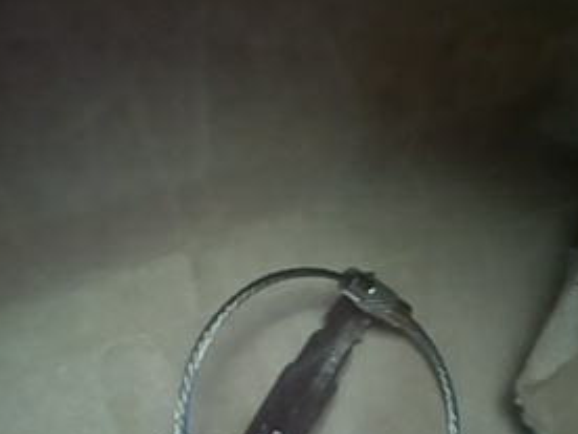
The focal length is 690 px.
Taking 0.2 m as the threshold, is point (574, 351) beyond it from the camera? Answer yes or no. no
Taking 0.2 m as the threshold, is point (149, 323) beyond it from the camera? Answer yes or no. no
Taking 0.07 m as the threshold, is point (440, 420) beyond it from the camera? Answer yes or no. yes
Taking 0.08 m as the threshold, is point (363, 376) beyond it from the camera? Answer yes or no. yes
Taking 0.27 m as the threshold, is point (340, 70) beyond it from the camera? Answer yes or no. no
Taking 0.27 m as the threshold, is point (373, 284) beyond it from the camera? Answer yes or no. no
